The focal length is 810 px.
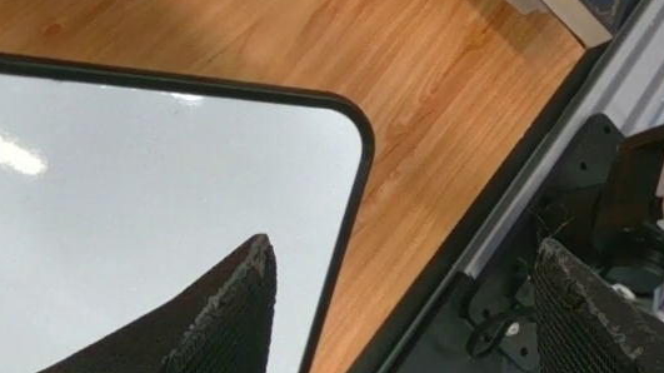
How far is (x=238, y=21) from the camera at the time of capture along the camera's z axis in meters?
0.506

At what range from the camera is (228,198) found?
1.019 ft

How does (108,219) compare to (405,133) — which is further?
(405,133)

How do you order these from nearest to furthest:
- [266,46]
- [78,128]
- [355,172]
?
[78,128] → [355,172] → [266,46]

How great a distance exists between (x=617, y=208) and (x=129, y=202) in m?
0.293

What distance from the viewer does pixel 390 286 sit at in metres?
0.526

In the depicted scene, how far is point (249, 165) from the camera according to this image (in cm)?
30.7

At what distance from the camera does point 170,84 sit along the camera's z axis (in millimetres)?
281

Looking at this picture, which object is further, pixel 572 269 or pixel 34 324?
pixel 34 324

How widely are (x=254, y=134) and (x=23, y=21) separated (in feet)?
0.716

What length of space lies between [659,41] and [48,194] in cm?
54.0

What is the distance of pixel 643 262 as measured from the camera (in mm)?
467

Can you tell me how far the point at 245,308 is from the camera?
0.120 m

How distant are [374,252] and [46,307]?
0.254m

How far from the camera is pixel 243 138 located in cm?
30.0

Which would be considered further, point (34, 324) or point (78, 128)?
point (34, 324)

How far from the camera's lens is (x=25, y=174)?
0.910 ft

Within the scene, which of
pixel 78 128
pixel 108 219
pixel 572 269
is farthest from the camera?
pixel 108 219

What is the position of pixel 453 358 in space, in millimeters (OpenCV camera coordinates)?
(81, 113, 534)

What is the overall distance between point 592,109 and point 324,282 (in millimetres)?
351

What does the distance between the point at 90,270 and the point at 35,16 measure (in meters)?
0.211

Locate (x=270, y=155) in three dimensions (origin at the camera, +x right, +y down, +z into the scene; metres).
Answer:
(-0.022, -0.012, 0.309)

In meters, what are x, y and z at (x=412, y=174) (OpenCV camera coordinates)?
(0.055, -0.008, 0.543)
